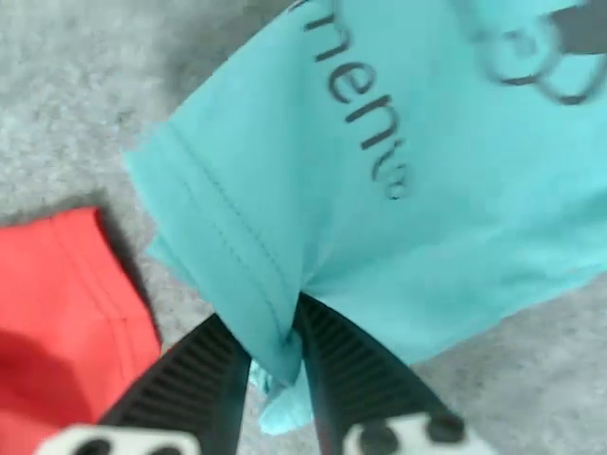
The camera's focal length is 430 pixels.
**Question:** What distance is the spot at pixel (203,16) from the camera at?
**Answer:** 15.0 cm.

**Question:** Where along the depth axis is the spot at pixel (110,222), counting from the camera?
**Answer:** 17.8 cm.

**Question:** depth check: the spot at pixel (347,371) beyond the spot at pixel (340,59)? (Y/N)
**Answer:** N.

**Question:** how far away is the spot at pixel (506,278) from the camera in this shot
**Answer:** 16.9 cm.

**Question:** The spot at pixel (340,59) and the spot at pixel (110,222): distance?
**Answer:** 11.3 cm.

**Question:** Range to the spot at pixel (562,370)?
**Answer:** 20.5 cm.

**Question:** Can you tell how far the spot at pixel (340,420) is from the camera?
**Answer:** 8.3 cm.

